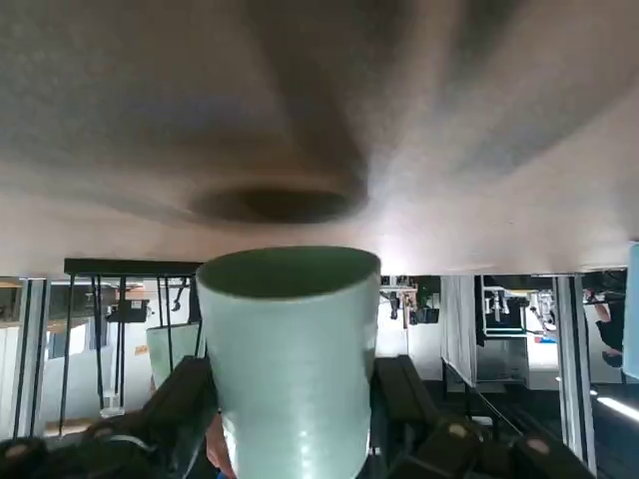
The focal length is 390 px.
How far back from the lens is the surface at [52, 104] in centimeters? Digits only. 6.2
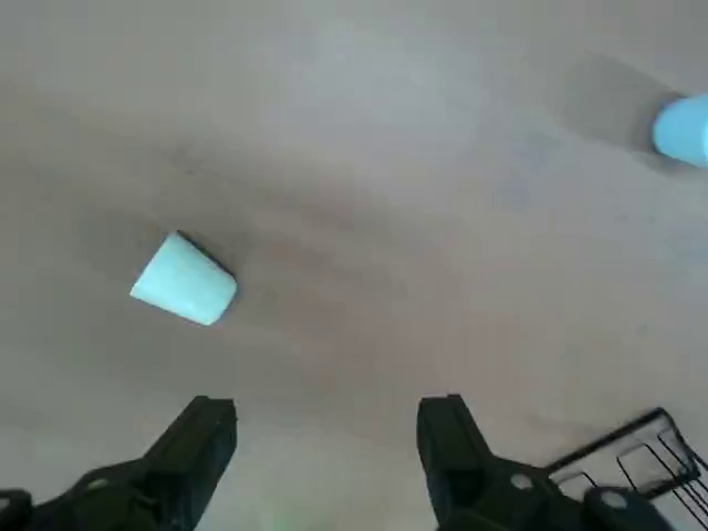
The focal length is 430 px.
How far back from the lens is the surface at [257, 187] in centimeters? Digits only. 44.6
